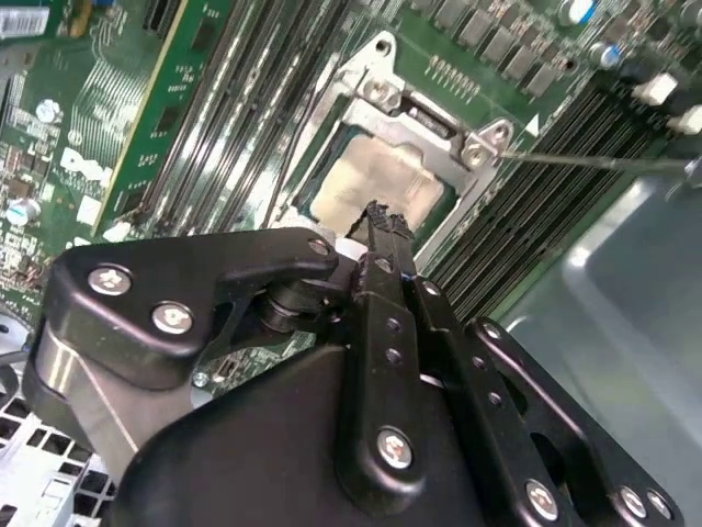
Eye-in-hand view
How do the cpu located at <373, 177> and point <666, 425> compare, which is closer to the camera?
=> Point <666, 425> is the nearer one.
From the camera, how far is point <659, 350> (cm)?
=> Its depth is about 14.5 centimeters.
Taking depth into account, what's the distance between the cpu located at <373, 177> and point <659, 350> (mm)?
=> They're about 117 millimeters apart.
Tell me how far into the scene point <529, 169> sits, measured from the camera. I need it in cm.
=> Maybe 17.6 centimeters.
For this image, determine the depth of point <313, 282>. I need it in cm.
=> Close to 10.8 centimeters.
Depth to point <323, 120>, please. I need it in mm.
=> Close to 163 millimeters.
